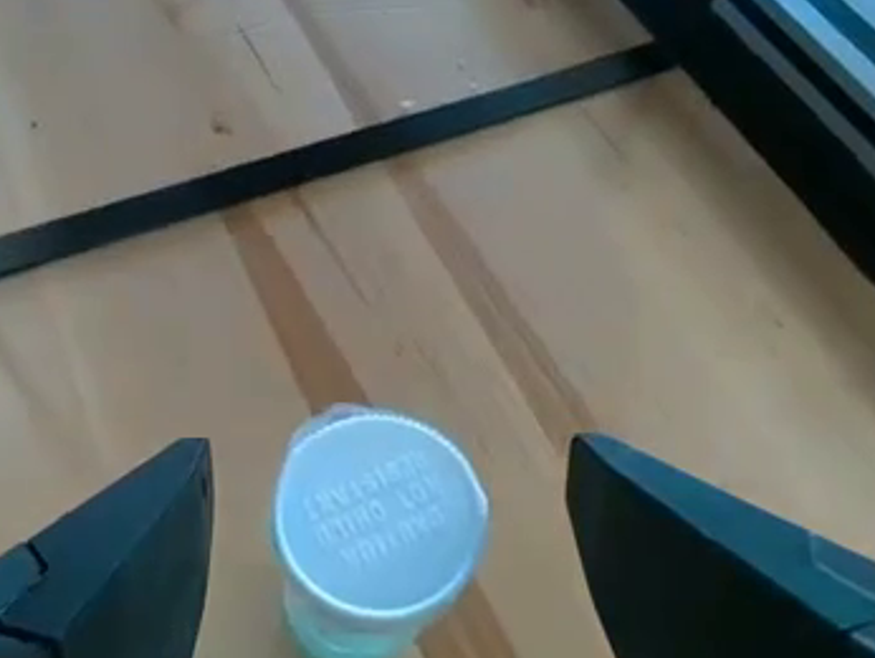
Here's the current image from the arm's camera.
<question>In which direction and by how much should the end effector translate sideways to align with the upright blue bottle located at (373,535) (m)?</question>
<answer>Left: 0.005 meters.</answer>
